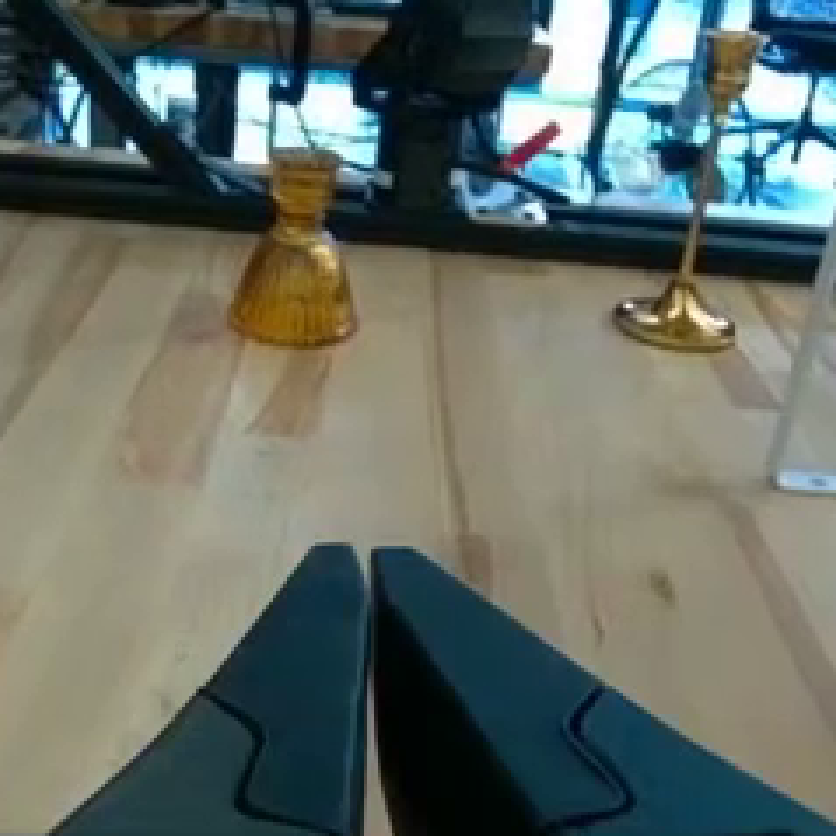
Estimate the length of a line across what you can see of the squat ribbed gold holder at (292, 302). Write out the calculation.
True size ~ 9.7 cm
Opposite edges: (292, 152), (292, 344)
Apparent size = 344 - 152 = 192 px
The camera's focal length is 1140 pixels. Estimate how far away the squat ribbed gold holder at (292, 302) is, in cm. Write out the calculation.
Distance from the camera = focal length * true size / apparent size = 1140 * 9.7 / 192 = 57.6 cm
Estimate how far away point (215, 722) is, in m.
0.07
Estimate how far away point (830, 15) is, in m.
3.13
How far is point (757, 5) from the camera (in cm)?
312.3
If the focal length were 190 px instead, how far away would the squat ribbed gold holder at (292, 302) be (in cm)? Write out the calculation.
Distance from the camera = focal length * true size / apparent size = 190 * 9.7 / 192 = 9.6 cm
